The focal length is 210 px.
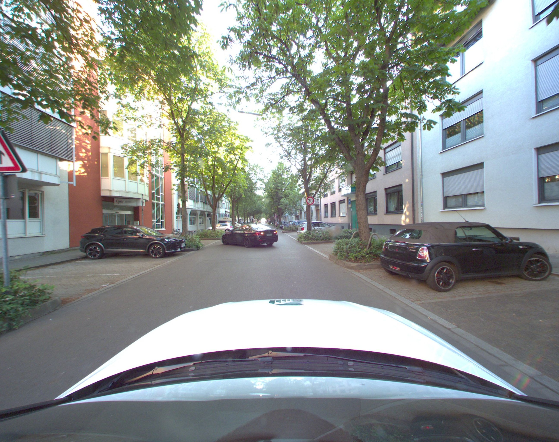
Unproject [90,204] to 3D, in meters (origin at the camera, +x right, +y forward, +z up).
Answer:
(-12.10, 13.11, 0.96)

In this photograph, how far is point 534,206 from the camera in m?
7.18

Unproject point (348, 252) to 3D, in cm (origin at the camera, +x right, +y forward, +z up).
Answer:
(229, 737, -115)

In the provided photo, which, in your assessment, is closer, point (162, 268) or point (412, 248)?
point (412, 248)

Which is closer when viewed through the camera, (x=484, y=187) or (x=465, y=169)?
(x=484, y=187)

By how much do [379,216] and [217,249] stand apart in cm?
1252

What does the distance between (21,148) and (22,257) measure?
9158 millimetres

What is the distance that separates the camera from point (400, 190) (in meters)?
14.3

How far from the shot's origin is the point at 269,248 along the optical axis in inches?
458

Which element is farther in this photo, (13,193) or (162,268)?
(162,268)

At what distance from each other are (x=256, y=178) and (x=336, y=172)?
19995mm

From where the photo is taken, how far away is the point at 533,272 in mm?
4934

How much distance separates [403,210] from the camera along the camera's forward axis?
1391 centimetres

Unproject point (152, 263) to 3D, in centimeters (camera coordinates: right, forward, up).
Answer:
(-525, 841, -175)

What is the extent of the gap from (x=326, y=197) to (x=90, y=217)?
25536 millimetres

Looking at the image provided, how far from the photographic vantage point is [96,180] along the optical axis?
1364cm

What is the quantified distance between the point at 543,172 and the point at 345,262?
7.27 m

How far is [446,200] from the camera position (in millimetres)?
10758

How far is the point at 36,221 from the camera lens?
386 inches

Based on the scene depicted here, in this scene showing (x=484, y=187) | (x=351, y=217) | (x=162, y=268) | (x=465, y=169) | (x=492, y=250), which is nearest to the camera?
(x=492, y=250)

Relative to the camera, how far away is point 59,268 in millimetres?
7701

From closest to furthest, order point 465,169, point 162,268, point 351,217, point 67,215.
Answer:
point 162,268 < point 465,169 < point 67,215 < point 351,217

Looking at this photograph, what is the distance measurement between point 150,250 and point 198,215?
2560 cm
